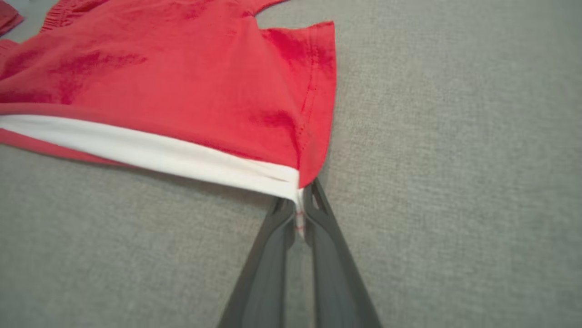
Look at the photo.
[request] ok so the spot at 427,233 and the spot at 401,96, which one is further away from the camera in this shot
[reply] the spot at 401,96
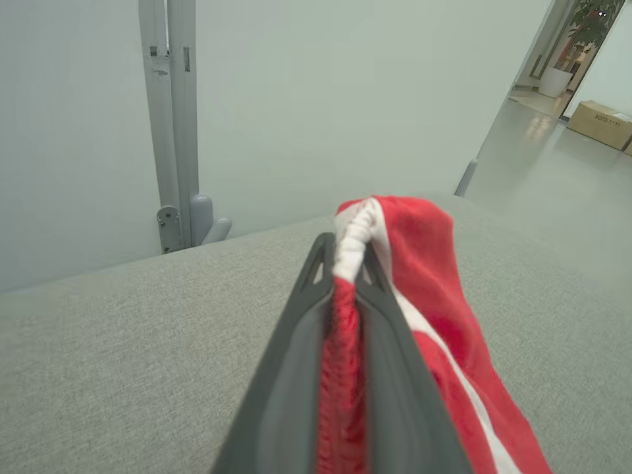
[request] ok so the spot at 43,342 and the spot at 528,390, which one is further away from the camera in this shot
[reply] the spot at 528,390
